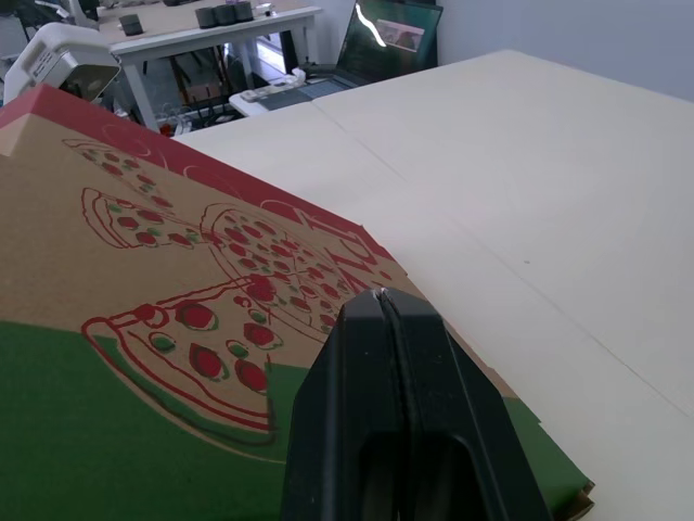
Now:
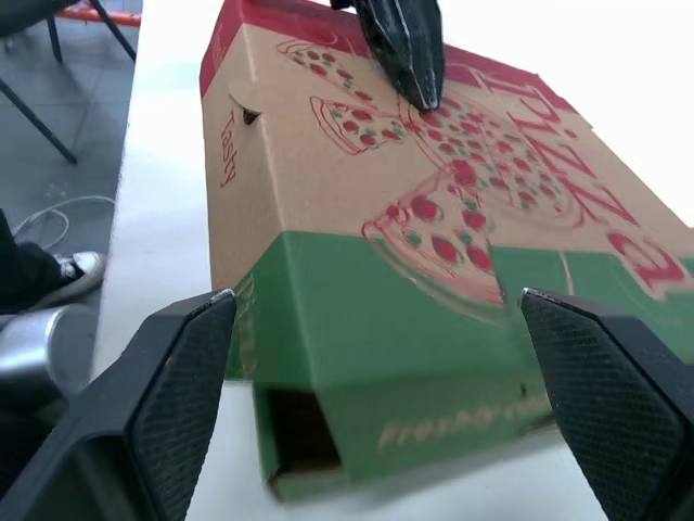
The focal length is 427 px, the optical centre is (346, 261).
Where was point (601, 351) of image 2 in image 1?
on the gripper
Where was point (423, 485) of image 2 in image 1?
out of view
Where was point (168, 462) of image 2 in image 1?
on the gripper
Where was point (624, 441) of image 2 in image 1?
on the gripper
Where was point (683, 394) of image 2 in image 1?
on the gripper
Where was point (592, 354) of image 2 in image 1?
on the gripper
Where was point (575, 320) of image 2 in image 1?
on the gripper
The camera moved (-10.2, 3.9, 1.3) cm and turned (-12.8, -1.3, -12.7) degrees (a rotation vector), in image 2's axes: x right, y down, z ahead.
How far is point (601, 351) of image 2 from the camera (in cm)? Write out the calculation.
In image 1: it moves with the camera, so can't triangulate
Depth: about 7.2 cm
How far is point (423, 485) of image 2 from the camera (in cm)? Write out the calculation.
In image 1: out of view, so can't triangulate
Depth: about 17.2 cm
